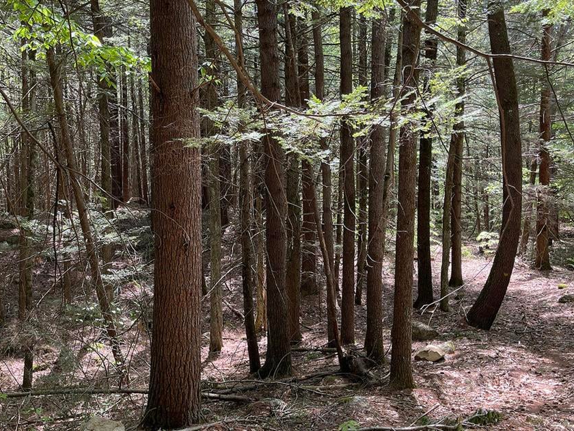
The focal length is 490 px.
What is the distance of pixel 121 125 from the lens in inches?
825

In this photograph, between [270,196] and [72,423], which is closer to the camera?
[72,423]

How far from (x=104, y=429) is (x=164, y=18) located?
13.4ft

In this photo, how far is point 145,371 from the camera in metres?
8.13

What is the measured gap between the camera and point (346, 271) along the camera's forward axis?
32.4 feet

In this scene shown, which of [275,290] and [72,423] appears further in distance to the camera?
[275,290]

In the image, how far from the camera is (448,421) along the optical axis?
567cm

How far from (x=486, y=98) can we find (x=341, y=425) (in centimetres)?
1411

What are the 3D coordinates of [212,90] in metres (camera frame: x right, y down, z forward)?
(-1.58, -2.62, 10.08)

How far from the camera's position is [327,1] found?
683 centimetres

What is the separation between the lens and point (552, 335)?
10.5 metres

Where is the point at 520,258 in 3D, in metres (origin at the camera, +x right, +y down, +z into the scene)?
(8.81, 1.65, 19.40)

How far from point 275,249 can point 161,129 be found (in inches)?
158

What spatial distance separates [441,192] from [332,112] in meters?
19.4

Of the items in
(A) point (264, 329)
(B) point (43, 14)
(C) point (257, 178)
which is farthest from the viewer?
(A) point (264, 329)

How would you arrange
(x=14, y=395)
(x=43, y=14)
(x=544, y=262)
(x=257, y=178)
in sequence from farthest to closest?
1. (x=544, y=262)
2. (x=257, y=178)
3. (x=14, y=395)
4. (x=43, y=14)

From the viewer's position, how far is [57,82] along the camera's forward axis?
6.60m

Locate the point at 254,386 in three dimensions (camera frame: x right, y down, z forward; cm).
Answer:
(-53, 273, 777)

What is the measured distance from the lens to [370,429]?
5422 millimetres

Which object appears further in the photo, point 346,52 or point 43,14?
point 346,52

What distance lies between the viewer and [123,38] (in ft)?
35.0

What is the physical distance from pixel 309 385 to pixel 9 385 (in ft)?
19.8

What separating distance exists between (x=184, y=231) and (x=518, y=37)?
568 inches
